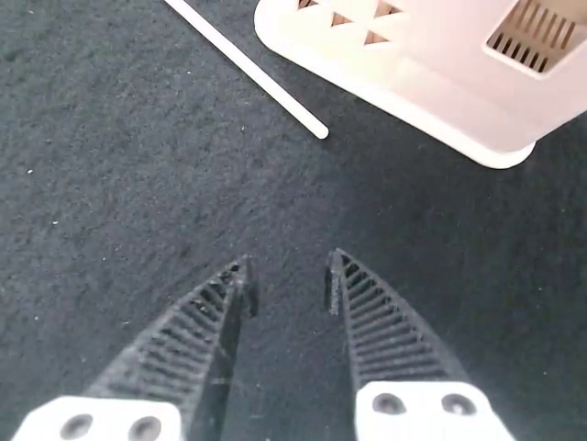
How far is pixel (522,230) from pixel (238,220)? [cm] Digits only. 12.2
How far is pixel (238,220) from me, looking through this camera? [cm] Digits only. 17.3
dist pixel (149,242) to pixel (335,161)? [cm] Digits only. 8.5
please estimate depth for pixel (149,242)
[cm] Digits only. 16.8
Tell me the distance between pixel (213,121) and pixel (127,62). [cm] Digits only. 4.8
Pixel (213,121) — depth? [cm] Digits only. 18.4
